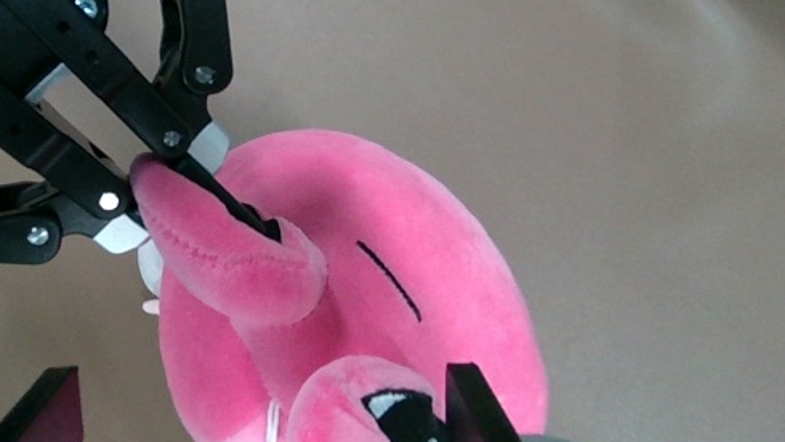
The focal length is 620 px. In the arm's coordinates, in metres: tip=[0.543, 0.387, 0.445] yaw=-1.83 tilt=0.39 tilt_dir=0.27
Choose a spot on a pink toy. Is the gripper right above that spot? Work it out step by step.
Pink toy: pixel (309, 345)
Going straight down, the gripper lands at: (295, 357)
Error right in the image ~ 0.005 m
Error up in the image ~ 0.003 m
Image right, in the arm's axes = (cos(yaw), sin(yaw)) = (cos(-1.83), sin(-1.83)) = (-0.256, -0.967)
Image up, in the arm's axes = (-sin(yaw), cos(yaw)) = (0.967, -0.256)
Move = error right * image right + error up * image up = 0.005 * (-0.256, -0.967) + 0.003 * (0.967, -0.256) = (0.002, -0.006) m
Target = tip + move = (0.543, 0.387) + (0.002, -0.006) = (0.545, 0.381) m
Length of the move = sqrt(0.002**2 + (-0.006)**2) = 0.006 m
Lined up (within 0.02 m)? 0.006 < 0.02, so yes
